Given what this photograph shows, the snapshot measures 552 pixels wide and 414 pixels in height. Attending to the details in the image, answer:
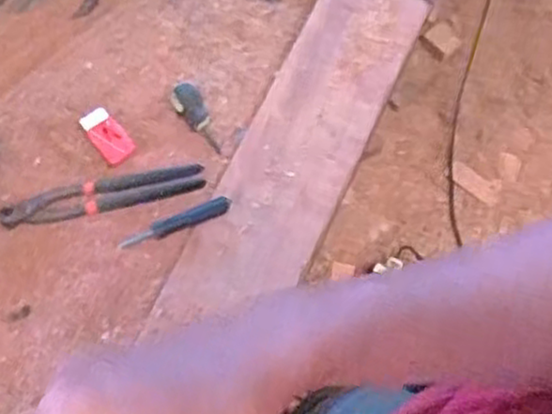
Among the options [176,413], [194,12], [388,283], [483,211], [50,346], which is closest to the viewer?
[176,413]

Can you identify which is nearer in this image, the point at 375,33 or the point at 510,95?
the point at 375,33

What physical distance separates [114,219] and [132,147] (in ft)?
0.311

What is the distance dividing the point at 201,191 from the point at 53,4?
0.411 meters

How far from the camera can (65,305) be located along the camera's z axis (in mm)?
760

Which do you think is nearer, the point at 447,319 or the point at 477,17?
the point at 447,319

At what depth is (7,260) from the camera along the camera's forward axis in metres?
0.807

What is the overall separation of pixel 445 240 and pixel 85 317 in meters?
1.050

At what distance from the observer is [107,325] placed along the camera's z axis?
754mm

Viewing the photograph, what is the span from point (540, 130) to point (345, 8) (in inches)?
39.36

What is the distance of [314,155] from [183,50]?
243 mm

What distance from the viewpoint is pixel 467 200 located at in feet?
5.522

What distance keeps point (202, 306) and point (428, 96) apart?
118.8cm

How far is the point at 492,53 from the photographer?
1.870 metres

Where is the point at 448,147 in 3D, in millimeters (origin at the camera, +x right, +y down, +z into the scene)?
(393, -136, 1768)

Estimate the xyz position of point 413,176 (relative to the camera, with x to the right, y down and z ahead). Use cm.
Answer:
(30.5, -6.8, 171.5)

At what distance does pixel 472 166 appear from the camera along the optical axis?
5.647 feet

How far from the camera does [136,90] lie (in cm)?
90.6

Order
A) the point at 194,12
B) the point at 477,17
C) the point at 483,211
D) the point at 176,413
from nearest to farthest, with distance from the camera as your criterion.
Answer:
the point at 176,413 → the point at 194,12 → the point at 483,211 → the point at 477,17

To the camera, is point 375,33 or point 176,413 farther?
point 375,33

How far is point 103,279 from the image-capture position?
774 millimetres

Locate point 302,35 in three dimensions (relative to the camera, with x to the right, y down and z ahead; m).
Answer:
(0.032, -0.208, 0.916)

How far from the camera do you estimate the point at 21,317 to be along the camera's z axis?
77.8 cm
